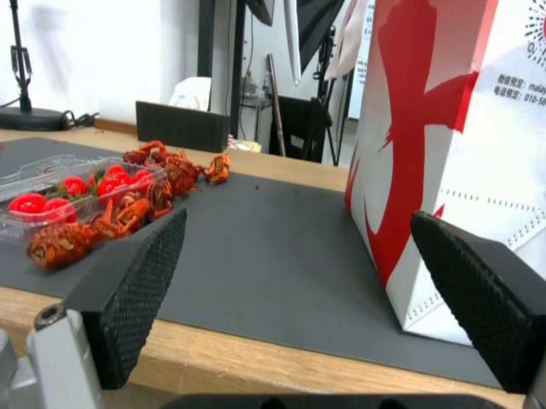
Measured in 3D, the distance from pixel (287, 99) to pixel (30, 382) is 110.7 in.
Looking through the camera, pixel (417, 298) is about 8.7 in away.
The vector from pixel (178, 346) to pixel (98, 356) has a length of 5.2 in.
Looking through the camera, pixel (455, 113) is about 7.5 in away.
